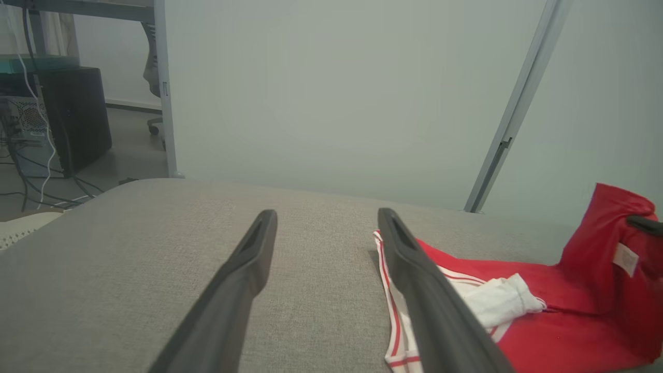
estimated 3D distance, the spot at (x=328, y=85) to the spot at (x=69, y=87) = 114.1 centimeters
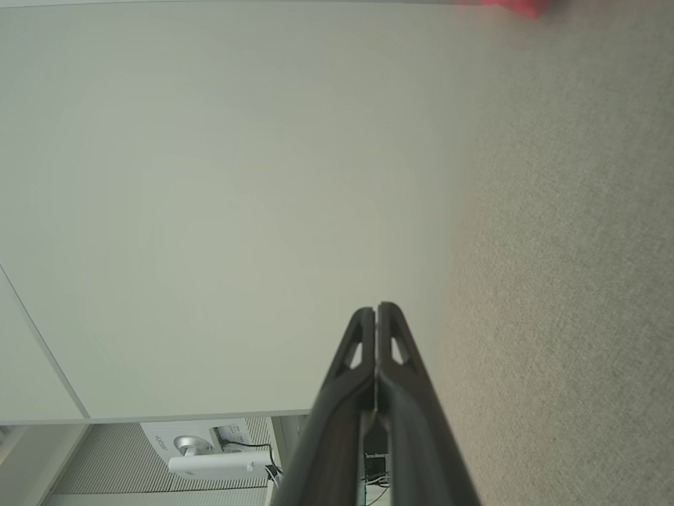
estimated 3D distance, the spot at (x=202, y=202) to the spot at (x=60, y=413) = 70.7 centimeters
